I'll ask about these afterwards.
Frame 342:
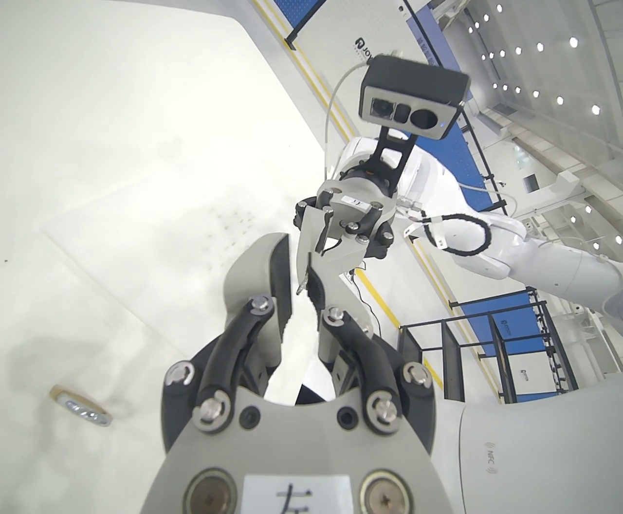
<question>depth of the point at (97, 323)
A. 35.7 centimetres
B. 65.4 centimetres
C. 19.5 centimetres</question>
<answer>C.</answer>
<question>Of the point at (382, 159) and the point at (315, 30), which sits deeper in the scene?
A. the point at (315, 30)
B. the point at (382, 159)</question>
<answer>A.</answer>
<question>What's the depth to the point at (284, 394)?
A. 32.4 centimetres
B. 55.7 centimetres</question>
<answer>A.</answer>
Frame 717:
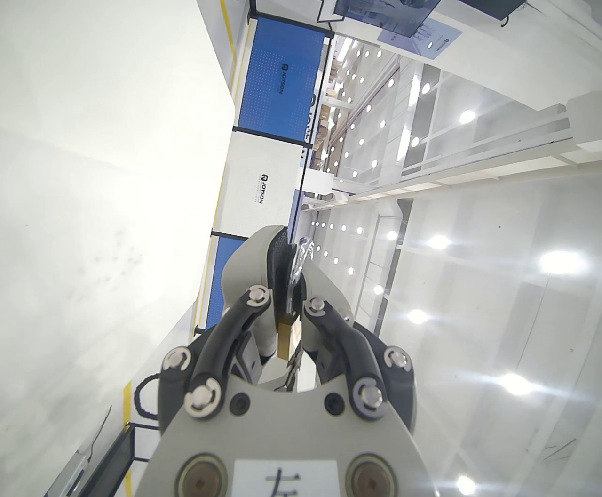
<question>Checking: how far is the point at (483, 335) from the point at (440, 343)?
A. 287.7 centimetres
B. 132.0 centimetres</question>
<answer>B.</answer>
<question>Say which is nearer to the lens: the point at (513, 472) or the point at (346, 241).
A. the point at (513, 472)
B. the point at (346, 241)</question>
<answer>A.</answer>
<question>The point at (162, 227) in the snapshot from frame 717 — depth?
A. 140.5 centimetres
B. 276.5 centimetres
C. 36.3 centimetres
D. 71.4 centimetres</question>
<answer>C.</answer>
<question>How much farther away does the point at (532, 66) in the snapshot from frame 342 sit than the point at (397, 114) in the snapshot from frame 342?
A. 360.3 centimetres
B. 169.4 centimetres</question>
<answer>A.</answer>
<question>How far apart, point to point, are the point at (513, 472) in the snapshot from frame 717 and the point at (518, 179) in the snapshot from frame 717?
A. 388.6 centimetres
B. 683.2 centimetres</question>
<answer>B.</answer>
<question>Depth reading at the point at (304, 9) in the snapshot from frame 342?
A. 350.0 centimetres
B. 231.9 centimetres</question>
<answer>B.</answer>
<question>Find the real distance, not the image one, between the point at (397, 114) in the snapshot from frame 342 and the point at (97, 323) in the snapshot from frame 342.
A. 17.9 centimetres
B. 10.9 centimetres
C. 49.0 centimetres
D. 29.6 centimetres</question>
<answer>D.</answer>
